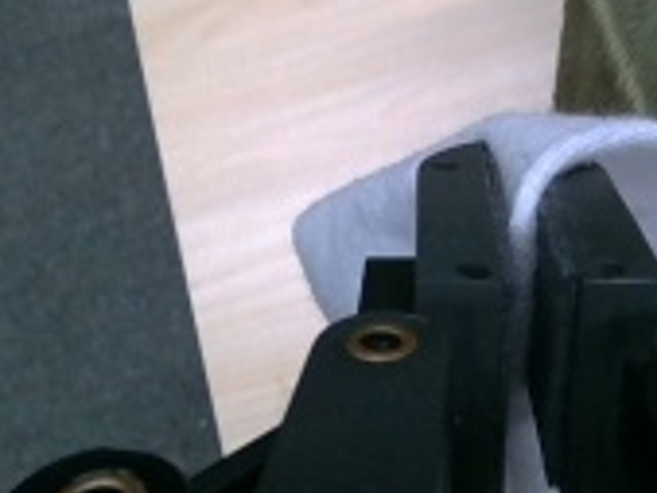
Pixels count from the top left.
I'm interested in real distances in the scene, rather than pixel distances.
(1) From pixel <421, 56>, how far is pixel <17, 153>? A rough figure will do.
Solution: Just about 87 cm.
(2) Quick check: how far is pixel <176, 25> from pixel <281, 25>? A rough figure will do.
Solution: I get 5 cm.
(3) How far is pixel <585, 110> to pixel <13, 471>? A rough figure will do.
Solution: I'd say 93 cm.
